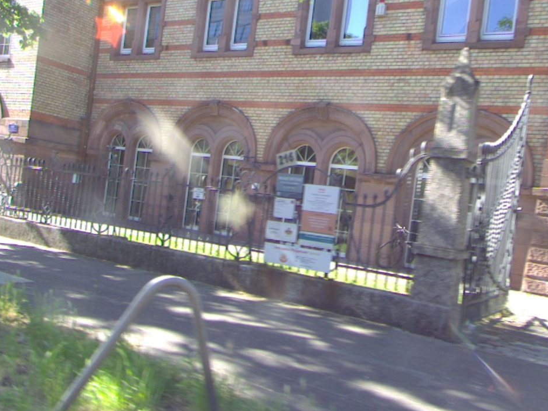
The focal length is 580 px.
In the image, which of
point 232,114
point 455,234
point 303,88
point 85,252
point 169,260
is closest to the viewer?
point 455,234

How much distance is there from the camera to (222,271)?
7984 mm

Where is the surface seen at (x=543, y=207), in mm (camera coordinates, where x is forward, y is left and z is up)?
(11067, -5279, -40)

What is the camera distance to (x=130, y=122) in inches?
721

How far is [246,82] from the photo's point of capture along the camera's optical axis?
51.2ft

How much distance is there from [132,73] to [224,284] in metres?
11.9

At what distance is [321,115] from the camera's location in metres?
14.2

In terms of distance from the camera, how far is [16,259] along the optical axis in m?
8.72

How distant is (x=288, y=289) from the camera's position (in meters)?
7.38

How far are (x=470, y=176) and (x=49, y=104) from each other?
14.9m

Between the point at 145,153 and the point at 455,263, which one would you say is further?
the point at 145,153

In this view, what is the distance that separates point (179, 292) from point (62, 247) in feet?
11.2

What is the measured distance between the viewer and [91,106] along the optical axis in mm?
18982

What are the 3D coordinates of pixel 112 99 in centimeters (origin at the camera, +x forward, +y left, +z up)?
(1851, 505, 318)

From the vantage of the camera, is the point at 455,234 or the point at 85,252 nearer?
the point at 455,234

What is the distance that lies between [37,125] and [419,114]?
11339 mm

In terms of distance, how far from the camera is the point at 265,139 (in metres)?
15.2

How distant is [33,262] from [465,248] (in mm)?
6064

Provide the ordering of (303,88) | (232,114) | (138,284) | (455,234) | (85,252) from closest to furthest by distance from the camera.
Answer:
(455,234) < (138,284) < (85,252) < (303,88) < (232,114)

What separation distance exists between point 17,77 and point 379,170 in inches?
455

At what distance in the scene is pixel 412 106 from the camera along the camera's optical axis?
12.9 meters

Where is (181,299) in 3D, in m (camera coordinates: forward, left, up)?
(6.98, 1.10, -1.09)

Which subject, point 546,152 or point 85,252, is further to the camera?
point 546,152
